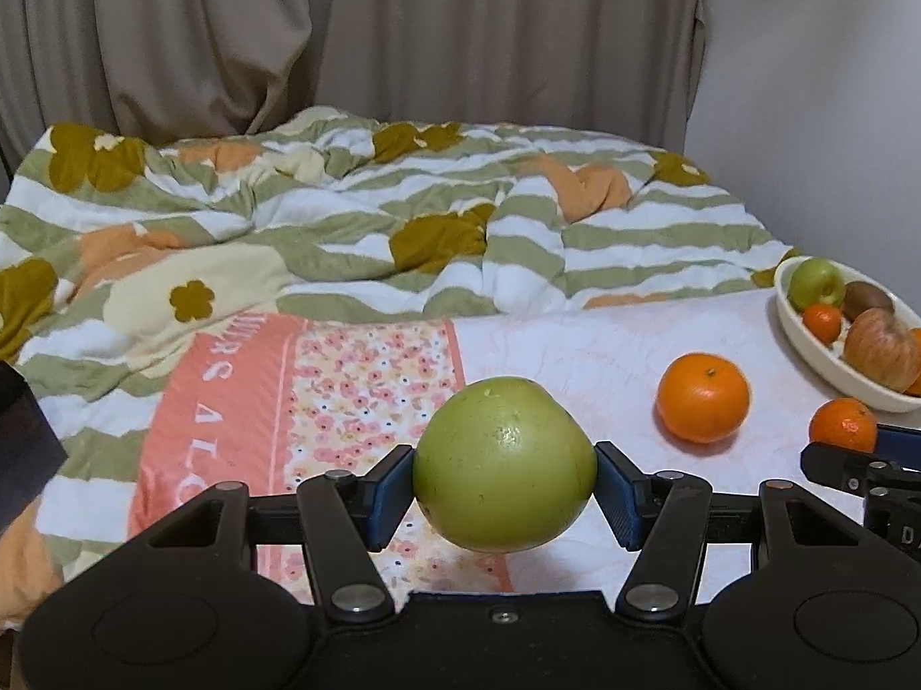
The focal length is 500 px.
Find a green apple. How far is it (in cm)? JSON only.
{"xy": [503, 468], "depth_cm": 12.4}
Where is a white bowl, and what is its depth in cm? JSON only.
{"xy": [826, 360], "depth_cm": 31.8}
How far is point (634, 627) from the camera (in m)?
0.057
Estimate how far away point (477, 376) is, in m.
0.315
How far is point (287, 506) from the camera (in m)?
0.099
